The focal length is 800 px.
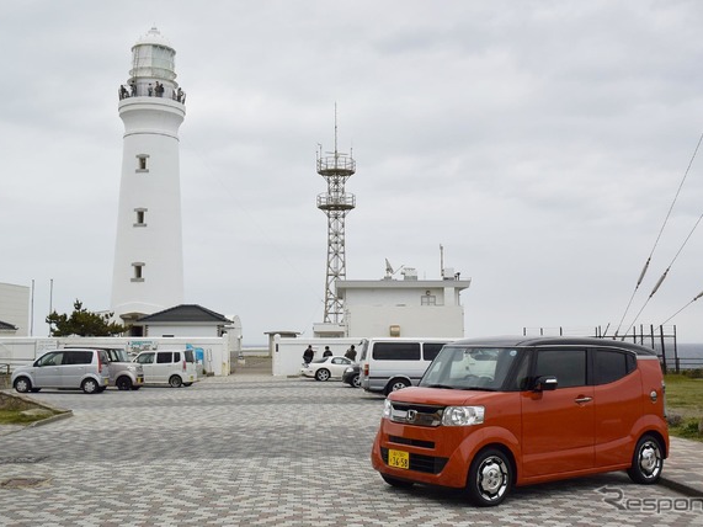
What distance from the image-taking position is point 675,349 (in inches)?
1337

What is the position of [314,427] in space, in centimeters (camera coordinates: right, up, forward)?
(-75, -332, 1612)

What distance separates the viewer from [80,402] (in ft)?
77.2

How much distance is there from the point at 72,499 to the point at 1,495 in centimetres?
97

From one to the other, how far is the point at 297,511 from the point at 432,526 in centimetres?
151

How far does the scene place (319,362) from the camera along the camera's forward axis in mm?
36769

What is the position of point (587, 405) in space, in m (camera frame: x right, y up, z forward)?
(2.73, -1.64, 9.17)

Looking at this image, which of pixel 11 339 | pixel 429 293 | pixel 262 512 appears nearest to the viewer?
pixel 262 512

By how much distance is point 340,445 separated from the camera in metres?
13.5

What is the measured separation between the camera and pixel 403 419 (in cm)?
885

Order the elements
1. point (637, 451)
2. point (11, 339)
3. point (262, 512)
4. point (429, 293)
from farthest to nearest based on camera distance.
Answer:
point (429, 293)
point (11, 339)
point (637, 451)
point (262, 512)

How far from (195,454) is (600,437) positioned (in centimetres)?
624

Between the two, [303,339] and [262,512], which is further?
[303,339]

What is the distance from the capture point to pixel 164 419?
59.5 feet

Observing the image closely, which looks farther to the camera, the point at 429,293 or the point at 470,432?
the point at 429,293

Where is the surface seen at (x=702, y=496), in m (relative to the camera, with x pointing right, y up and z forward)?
(3.93, -2.61, 8.87)

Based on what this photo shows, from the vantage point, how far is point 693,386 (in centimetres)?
2795

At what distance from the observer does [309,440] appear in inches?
558

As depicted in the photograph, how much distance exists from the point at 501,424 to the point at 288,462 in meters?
4.22

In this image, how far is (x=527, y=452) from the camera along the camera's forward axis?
8.60 metres

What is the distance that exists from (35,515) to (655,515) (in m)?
6.36

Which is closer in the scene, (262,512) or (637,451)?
(262,512)

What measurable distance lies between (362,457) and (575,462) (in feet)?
12.9
